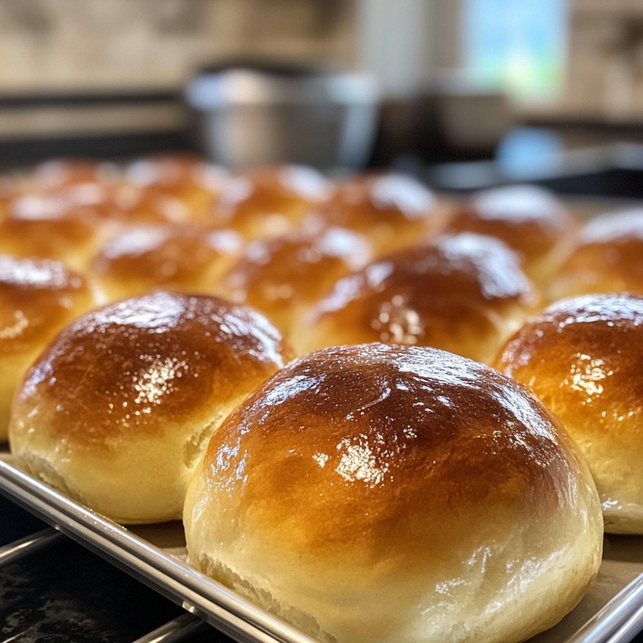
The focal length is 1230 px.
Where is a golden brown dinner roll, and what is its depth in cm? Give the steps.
Location: (138, 399)
Opposite edges: (32, 474), (260, 314)
Size in pixels = √((260 - 32)² + (474 - 314)²) = 279 px
Actual size ≈ 8.0 cm
Distance from the camera = focal length · actual size / size in pixels = 1230 · 8.0 / 279 = 35.3 cm
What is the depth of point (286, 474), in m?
0.316
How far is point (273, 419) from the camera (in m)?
0.324
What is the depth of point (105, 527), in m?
0.321
